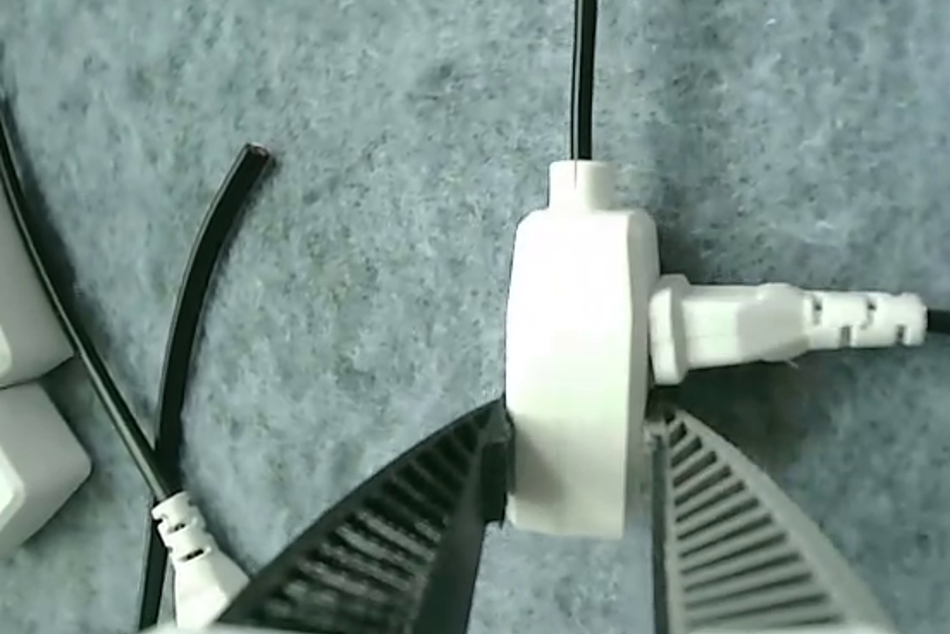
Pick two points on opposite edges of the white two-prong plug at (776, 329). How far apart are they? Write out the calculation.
True size ≈ 3.7 cm
Edge pixels: (651, 329), (925, 329)
Size in the image = 925 - 651 = 274 px
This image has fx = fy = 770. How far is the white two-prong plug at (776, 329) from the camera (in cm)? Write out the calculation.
Depth = focal length * true size / size in the image = 770 * 3.7 / 274 = 10.4 cm
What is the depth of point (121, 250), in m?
0.183
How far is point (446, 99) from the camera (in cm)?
14.4
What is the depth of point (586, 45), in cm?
12.4
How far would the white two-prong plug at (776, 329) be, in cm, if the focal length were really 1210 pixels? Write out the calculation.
Depth = focal length * true size / size in the image = 1210 * 3.7 / 274 = 16.3 cm
